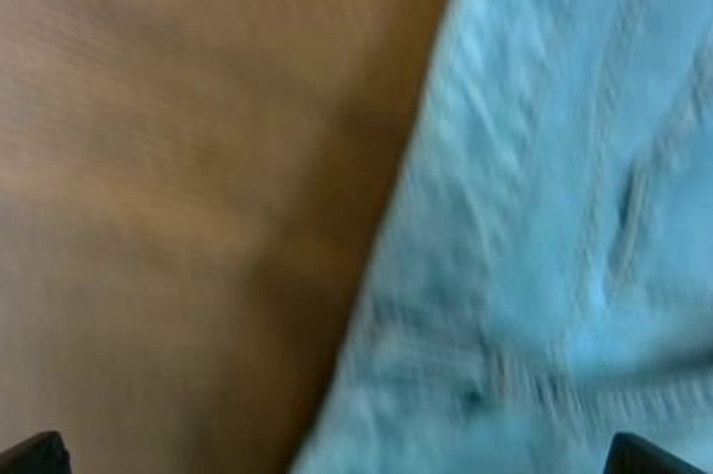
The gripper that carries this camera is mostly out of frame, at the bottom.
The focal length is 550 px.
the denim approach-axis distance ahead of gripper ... 13.0cm.
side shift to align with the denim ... Right: 11.8cm.
